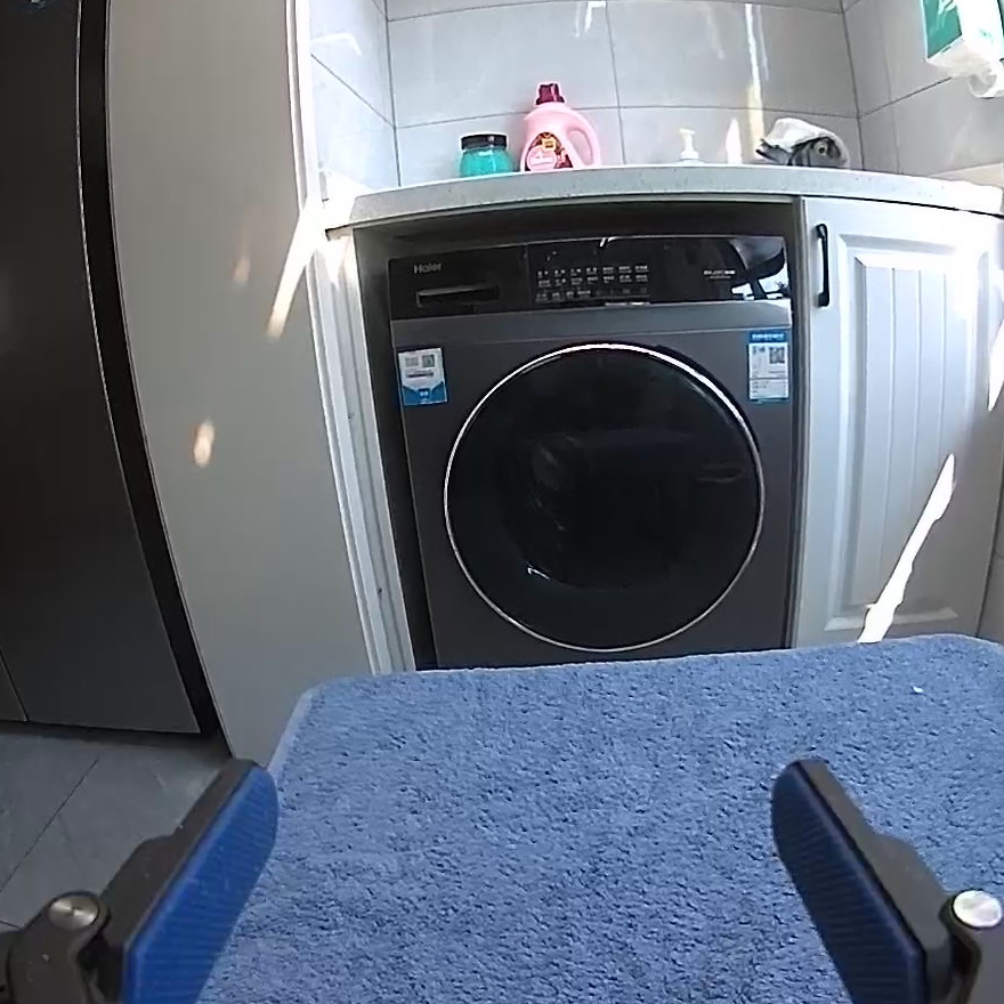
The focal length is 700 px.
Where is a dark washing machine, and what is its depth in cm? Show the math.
Pixel: (599, 477)
Opposite edges: (404, 460), (795, 436)
Apparent span = √((795 - 404)² + (460 - 436)²) = 392 px
True span ≈ 59.0 cm
Distance from the camera = focal length · true span / apparent span = 700 · 59.0 / 392 = 105.4 cm
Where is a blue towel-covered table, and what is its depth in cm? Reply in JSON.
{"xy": [593, 899], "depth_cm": 34.0}
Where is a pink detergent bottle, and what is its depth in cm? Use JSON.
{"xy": [561, 131], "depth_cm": 128.0}
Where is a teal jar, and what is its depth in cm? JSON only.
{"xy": [485, 154], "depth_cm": 130.3}
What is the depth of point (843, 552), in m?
1.092
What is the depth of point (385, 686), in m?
0.550
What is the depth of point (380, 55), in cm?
122.4
